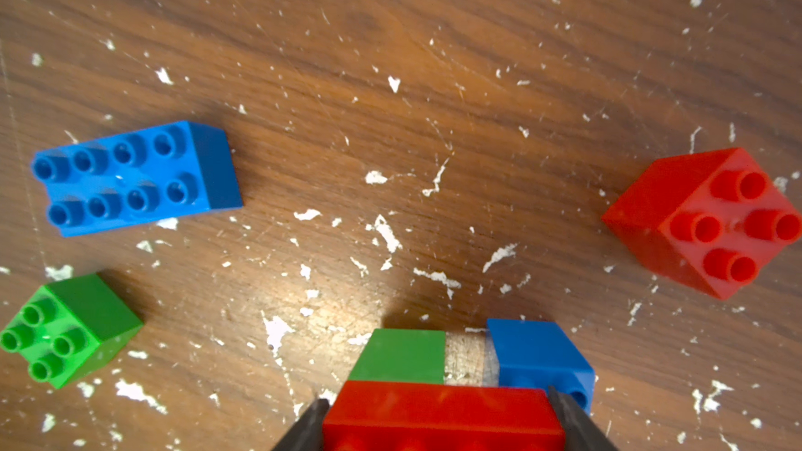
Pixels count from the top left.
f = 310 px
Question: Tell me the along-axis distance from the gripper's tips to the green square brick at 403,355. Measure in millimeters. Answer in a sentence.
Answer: The approach-axis offset between the TCP and the green square brick at 403,355 is 21 millimeters.

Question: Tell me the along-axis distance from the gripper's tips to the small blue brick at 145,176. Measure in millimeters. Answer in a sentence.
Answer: The approach-axis offset between the TCP and the small blue brick at 145,176 is 51 millimeters.

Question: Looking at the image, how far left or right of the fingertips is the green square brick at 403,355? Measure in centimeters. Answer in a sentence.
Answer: The side offset from the fingertips to the green square brick at 403,355 works out to 1.1 centimeters to the left.

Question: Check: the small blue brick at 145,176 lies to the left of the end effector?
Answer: yep

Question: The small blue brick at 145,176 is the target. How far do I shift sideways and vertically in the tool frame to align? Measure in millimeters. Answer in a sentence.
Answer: In gripper coordinates, pointing the fingers straight at the small blue brick at 145,176 calls for a shift of 110 millimeters to the left and 57 millimeters up.

